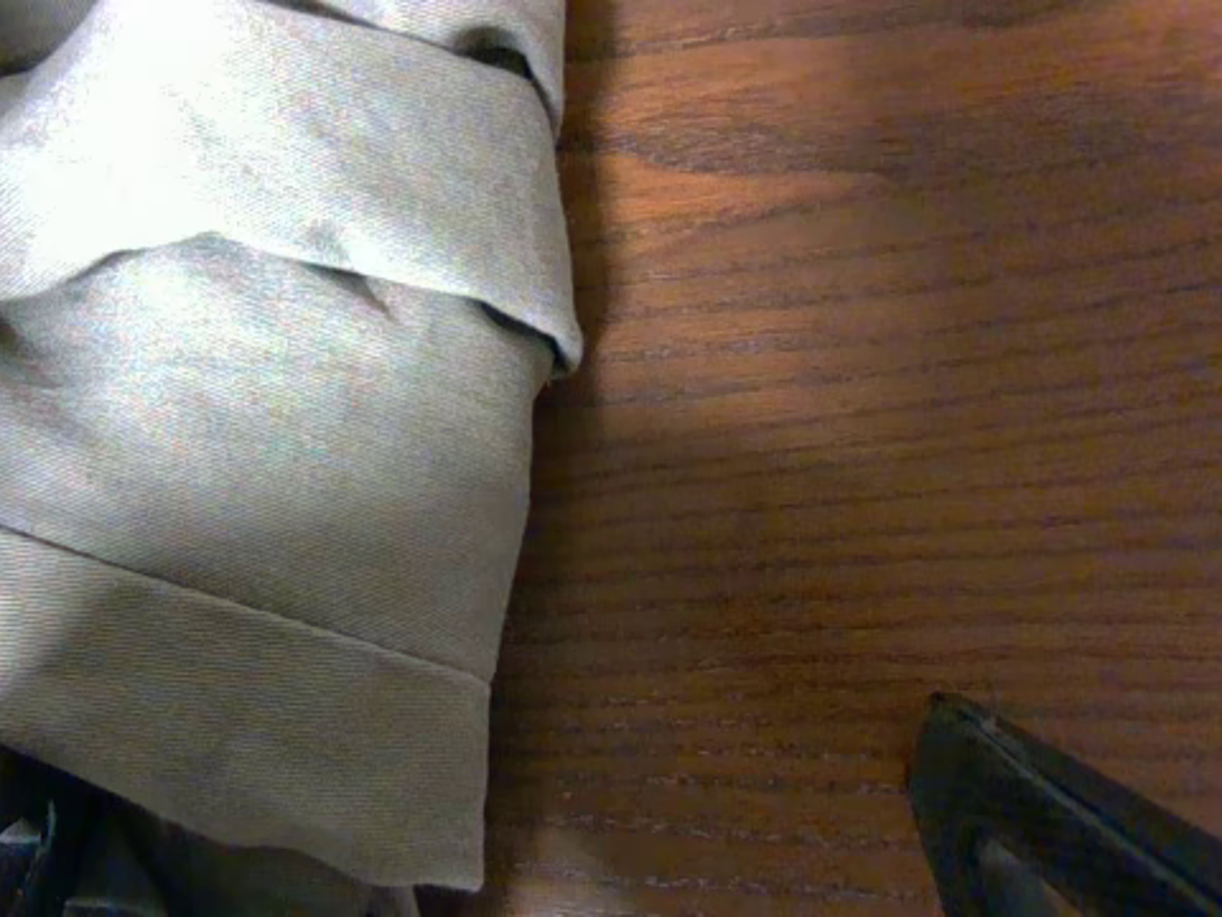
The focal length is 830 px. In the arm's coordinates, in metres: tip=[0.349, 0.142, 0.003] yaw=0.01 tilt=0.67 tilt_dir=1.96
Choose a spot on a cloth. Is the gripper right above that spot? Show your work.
Cloth: pixel (126, 538)
Where the gripper would land: (505, 758)
Gap right in the image ≈ -0.034 m
Gap up in the image ≈ 0.024 m
Image right, in the arm's axes = (cos(yaw), sin(yaw)) = (cos(0.01), sin(0.01)) = (1.000, 0.010)
Image up, in the arm's axes = (-sin(yaw), cos(yaw)) = (-0.010, 1.000)
Move = gap right × image right + gap up × image up = -0.034 × (1.000, 0.010) + 0.024 × (-0.010, 1.000) = (-0.034, 0.024) m
Goal = tip + move = (0.349, 0.142) + (-0.034, 0.024) = (0.315, 0.166) m
Distance to move = √((-0.034)² + 0.024²) = 0.042 m
Lined up (within 0.02 m)? 0.042 ≥ 0.02, so no
